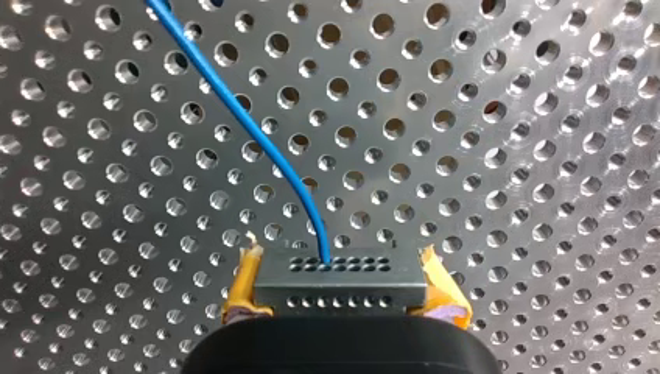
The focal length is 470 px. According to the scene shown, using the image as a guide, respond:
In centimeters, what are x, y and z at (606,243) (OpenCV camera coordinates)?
(12.8, 2.0, 21.9)

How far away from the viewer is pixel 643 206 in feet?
0.69

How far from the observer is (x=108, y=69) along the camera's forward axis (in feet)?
0.60

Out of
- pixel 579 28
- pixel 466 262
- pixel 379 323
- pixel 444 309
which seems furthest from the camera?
pixel 466 262

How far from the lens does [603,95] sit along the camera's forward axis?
0.622 ft

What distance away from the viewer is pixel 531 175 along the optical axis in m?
0.20

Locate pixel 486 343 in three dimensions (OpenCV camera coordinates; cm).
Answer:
(8.1, 7.5, 24.6)

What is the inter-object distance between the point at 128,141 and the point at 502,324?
198 mm

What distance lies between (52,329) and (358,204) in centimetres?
17.4

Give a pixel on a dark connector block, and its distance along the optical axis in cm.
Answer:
[338, 293], 11.2 cm

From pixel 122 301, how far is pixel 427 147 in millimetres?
167

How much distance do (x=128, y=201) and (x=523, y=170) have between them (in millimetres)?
175

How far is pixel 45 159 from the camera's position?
0.21 metres

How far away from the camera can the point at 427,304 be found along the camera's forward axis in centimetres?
11.4

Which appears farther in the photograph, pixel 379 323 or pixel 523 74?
pixel 523 74

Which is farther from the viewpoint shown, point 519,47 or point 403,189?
point 403,189

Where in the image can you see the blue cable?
(249, 130)

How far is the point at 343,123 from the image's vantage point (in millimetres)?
193

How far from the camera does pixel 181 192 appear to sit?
20.8cm
